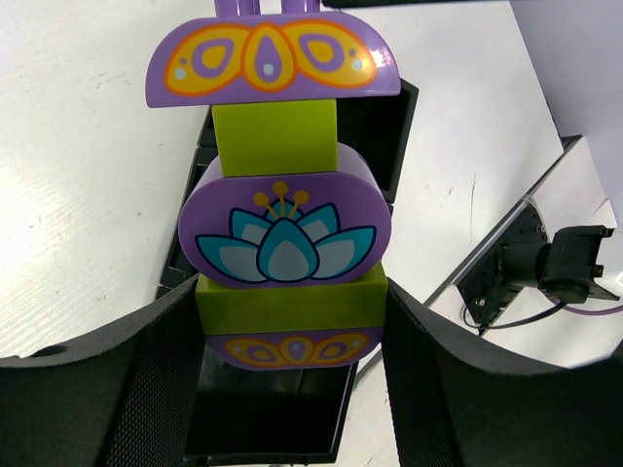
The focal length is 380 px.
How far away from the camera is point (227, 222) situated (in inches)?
4.40

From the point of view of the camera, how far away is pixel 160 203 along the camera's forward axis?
33.8cm

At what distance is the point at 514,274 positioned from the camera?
0.519m

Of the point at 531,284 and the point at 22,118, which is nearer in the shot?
the point at 22,118

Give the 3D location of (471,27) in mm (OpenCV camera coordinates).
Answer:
(223, -288, 521)

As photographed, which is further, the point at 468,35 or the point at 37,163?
the point at 468,35

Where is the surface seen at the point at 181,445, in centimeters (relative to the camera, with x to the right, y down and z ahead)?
(-3.8, 6.2, 11.2)

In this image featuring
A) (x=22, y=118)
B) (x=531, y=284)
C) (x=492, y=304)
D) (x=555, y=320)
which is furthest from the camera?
(x=555, y=320)

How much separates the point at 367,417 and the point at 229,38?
44.9 centimetres

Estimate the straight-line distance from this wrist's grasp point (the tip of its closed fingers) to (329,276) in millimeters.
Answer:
30

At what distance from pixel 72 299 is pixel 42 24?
0.218m

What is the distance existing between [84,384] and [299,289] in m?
0.070

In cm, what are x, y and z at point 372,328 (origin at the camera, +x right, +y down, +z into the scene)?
(2.2, 3.2, 13.3)

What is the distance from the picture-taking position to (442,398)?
7.7cm

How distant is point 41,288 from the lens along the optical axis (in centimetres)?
29.8

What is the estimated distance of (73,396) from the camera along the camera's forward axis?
6.0 centimetres

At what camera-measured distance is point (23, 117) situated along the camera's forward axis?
0.953 ft

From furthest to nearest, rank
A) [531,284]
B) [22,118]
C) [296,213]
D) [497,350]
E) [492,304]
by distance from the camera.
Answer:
[492,304] > [531,284] > [22,118] > [296,213] > [497,350]

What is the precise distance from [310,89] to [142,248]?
28.3 cm

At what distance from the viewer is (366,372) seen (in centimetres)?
44.3

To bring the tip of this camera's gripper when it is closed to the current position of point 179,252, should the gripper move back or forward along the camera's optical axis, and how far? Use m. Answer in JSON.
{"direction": "forward", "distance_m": 0.165}

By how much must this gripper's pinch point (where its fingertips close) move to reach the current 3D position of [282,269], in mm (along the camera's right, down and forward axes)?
(-3, -7, -29)

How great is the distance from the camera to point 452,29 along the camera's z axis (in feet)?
1.652

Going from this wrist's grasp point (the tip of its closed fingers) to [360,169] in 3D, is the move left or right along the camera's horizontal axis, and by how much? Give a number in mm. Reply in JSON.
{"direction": "right", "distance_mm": 21}

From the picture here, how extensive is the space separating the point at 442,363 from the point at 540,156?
0.643m

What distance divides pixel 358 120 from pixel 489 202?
0.806 feet

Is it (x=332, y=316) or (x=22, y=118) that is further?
(x=22, y=118)
